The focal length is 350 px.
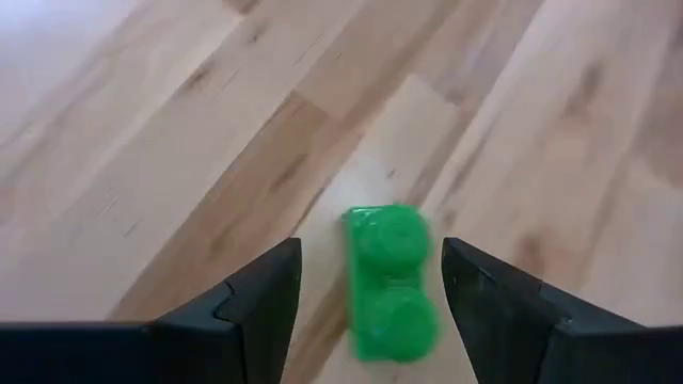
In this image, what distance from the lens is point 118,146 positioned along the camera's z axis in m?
0.16

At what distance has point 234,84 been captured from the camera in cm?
17.3

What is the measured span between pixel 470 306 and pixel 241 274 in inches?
2.24

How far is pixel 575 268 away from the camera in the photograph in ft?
0.60

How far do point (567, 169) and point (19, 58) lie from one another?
28.4 centimetres

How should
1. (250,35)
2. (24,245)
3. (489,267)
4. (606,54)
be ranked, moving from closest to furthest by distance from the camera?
(489,267) < (24,245) < (250,35) < (606,54)

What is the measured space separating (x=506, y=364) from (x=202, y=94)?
0.17 meters

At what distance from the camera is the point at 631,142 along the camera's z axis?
0.681 feet

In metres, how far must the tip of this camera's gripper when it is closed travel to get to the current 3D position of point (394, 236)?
0.03

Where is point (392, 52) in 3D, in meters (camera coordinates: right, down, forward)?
(0.027, -0.080, 0.193)

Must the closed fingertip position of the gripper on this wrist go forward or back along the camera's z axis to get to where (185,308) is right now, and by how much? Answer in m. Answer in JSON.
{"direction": "back", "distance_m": 0.047}

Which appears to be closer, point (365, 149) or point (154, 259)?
point (154, 259)

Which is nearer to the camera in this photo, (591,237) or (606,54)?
(591,237)

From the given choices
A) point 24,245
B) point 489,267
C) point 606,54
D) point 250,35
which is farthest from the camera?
point 606,54

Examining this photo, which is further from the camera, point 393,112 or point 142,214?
point 393,112

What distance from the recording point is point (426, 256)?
13.3 cm

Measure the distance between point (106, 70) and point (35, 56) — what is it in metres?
0.03

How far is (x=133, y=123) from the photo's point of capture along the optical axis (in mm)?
161

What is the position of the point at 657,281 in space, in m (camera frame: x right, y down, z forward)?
(0.174, 0.048, 0.190)

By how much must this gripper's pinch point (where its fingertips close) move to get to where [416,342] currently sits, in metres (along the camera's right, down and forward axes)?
(0.017, 0.035, 0.016)

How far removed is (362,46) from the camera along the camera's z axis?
190mm

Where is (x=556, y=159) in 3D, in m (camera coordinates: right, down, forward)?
(0.121, -0.020, 0.196)

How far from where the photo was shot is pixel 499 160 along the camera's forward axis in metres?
0.19

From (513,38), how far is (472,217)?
0.385 ft

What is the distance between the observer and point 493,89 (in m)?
0.20

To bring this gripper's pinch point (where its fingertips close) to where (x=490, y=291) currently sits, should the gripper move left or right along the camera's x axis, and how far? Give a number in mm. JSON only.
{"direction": "right", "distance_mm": 23}
